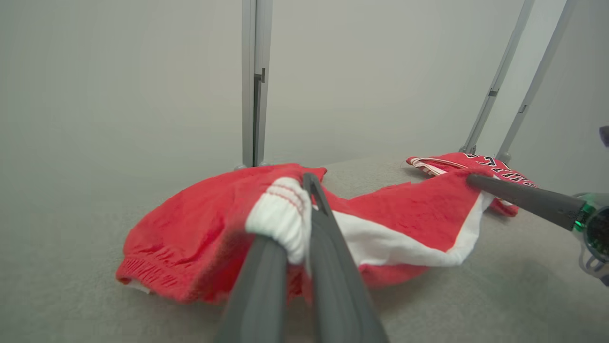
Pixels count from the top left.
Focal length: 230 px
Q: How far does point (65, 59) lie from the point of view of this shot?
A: I'd say 409 mm.
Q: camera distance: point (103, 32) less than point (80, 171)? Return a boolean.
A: true
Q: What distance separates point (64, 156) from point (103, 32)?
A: 272 mm or so.
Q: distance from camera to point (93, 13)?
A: Around 398 mm.
